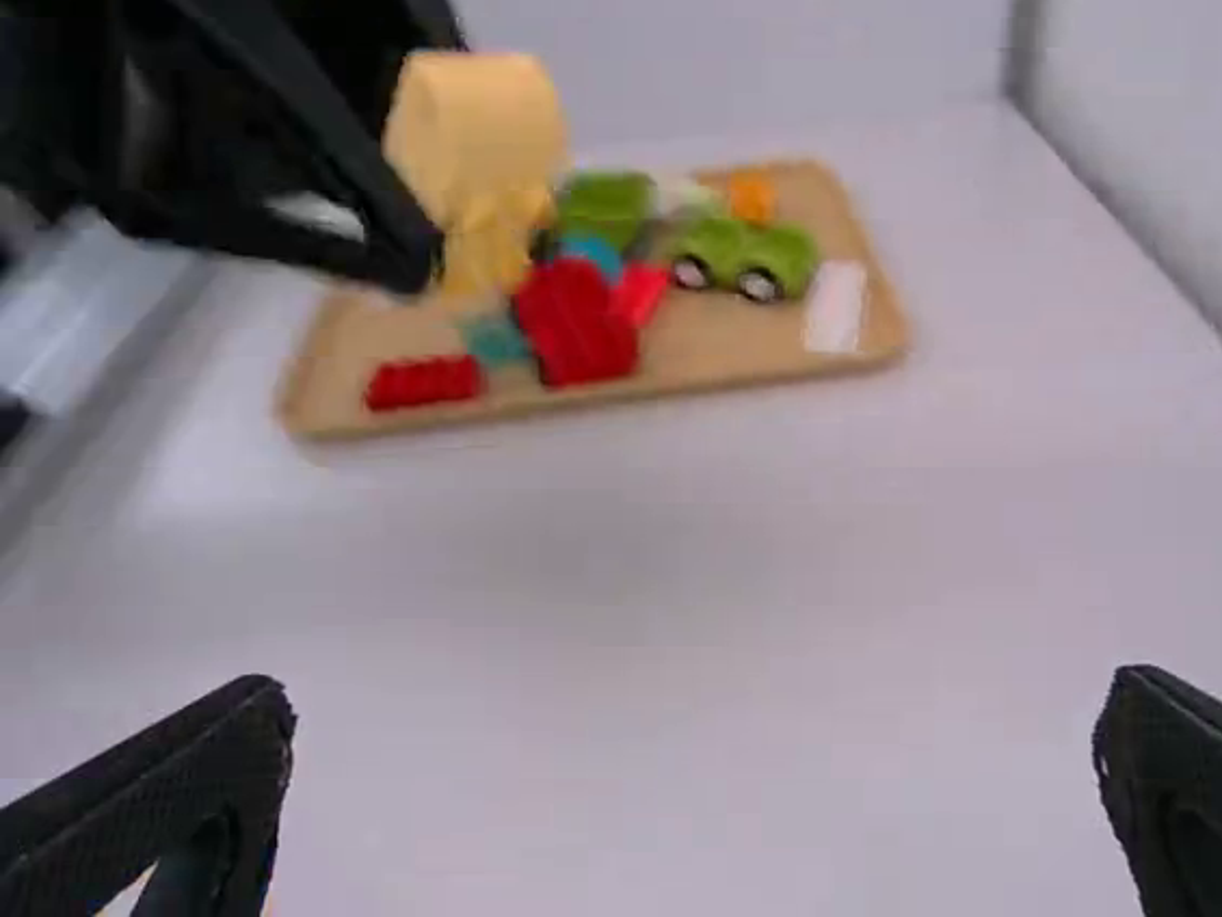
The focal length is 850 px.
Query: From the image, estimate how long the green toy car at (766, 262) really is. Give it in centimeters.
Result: Around 9.5 centimeters long.
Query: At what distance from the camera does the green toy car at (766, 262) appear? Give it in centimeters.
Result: The depth is 53.5 centimeters.
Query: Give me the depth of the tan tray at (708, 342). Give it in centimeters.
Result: Around 52.5 centimeters.
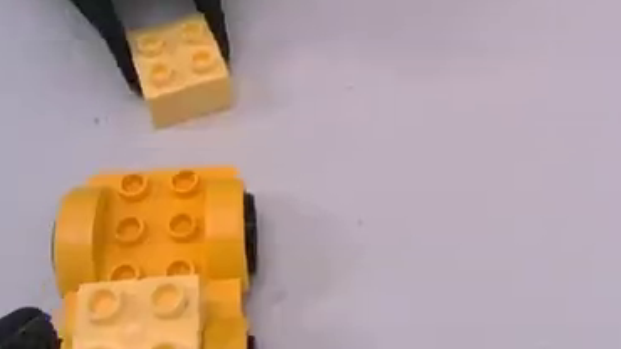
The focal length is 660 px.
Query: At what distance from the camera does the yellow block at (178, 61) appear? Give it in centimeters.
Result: The depth is 25.3 centimeters.
